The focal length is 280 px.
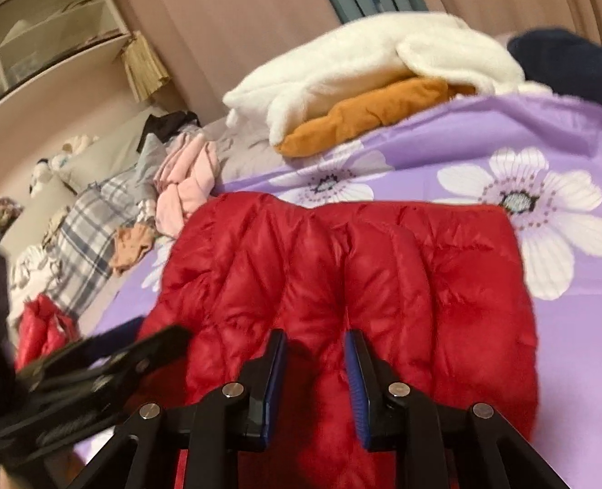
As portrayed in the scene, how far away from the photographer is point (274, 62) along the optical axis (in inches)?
17.53

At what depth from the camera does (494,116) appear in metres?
0.273

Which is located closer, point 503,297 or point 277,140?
point 503,297

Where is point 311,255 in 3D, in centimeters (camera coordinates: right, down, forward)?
(0.5, 0.5, 13.5)

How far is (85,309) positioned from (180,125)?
0.913 meters

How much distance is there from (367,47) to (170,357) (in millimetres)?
469

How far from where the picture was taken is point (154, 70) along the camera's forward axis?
3.509ft

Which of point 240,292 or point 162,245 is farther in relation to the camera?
point 162,245

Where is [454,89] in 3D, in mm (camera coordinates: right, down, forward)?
(205, -217, 304)

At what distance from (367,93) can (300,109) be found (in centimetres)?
10.9

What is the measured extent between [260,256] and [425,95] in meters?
0.332

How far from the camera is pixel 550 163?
23.1 centimetres

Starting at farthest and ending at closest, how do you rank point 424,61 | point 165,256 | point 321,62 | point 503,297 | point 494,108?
point 165,256 > point 321,62 > point 424,61 > point 494,108 > point 503,297

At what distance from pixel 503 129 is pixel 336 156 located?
248mm

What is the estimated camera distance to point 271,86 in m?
0.437

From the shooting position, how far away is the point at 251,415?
68 millimetres

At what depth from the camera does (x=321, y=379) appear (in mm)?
115

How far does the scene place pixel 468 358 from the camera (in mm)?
98

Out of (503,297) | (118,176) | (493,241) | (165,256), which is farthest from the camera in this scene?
(118,176)

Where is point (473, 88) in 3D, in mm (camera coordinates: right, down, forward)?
(223, -213, 284)

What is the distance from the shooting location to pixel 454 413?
0.063m

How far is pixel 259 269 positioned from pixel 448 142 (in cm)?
31.6
